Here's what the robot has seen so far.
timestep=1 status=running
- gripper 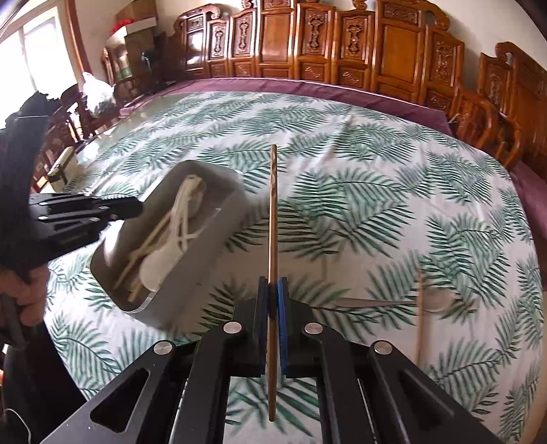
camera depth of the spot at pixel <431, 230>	0.255 metres
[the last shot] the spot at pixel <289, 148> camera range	0.393 metres
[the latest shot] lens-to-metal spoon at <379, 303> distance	0.205 metres
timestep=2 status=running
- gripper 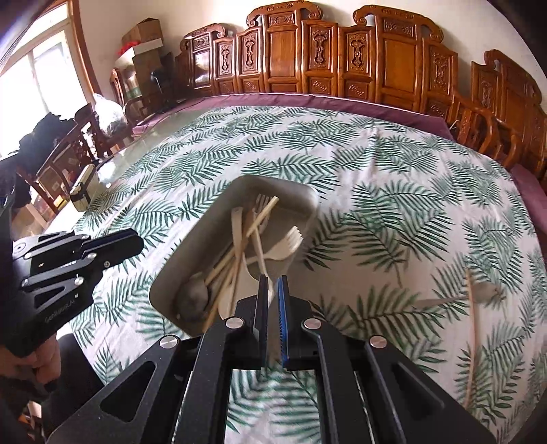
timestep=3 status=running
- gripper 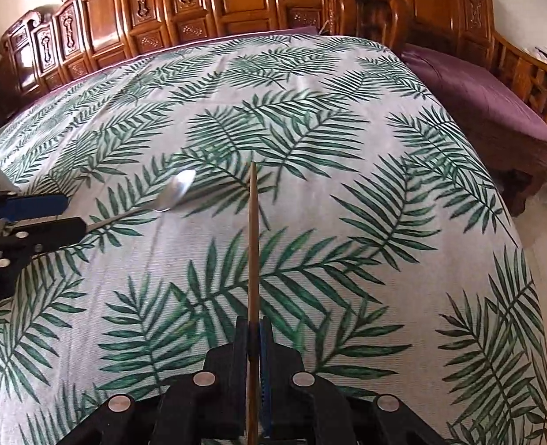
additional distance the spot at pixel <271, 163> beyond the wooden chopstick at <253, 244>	0.068 metres
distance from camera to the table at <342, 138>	0.237 metres
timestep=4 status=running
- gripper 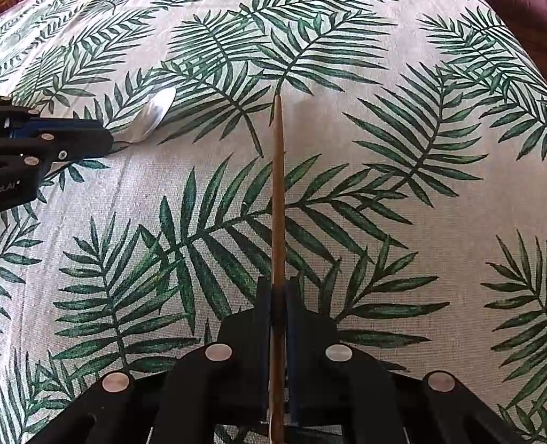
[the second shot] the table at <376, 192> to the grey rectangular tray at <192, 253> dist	0.289 metres
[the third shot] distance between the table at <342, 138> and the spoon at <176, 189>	0.152 metres
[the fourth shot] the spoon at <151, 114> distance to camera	0.190 metres
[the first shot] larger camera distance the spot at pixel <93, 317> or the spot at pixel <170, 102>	the spot at pixel <170, 102>
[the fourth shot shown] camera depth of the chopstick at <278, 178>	0.155 metres
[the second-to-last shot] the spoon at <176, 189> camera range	0.204 metres
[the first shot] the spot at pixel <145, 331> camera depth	0.198 metres
